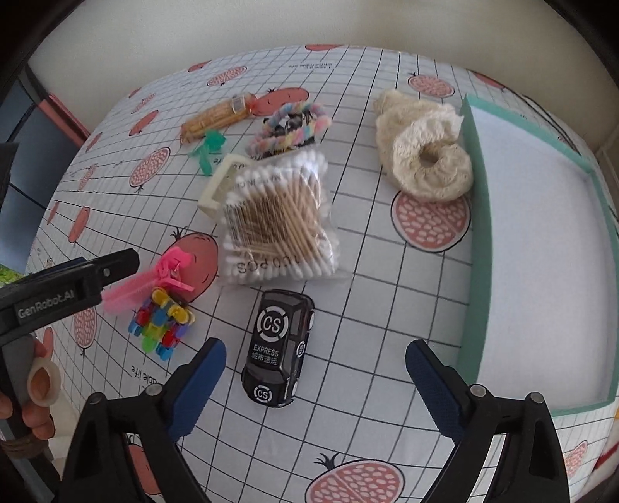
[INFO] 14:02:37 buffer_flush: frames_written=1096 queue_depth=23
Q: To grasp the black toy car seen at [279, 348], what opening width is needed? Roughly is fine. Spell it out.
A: four centimetres
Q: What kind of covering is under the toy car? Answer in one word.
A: Tablecloth
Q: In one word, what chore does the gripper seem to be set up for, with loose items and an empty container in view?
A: Tidying
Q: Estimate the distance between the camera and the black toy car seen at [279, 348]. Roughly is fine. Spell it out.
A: fifteen centimetres
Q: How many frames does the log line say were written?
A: The log line says 1096 frames were written.
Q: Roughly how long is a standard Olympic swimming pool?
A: A standard Olympic swimming pool is 50 metres long.
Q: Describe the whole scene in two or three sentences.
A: A gripper with dark jaws is held over a white surface printed with grid lines and red fruit. On it are a black toy car, a clear pack of cotton swabs, a cream knitted item, a braided multicoloured band and some small colourful items. An empty white tray with a teal rim sits on the right.
